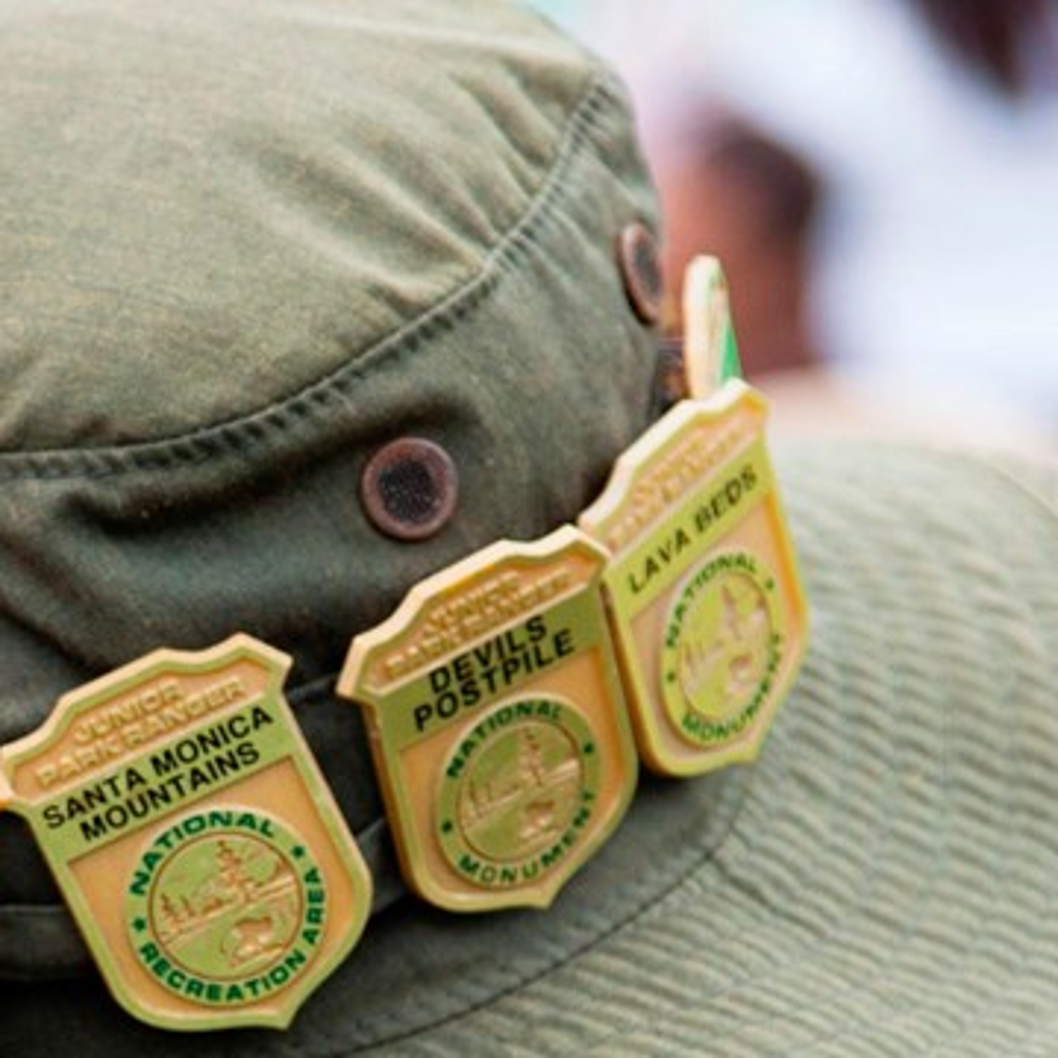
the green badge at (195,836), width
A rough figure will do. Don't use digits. forty-two millimetres
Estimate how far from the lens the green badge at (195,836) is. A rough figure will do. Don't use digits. six hundred fifty-six millimetres
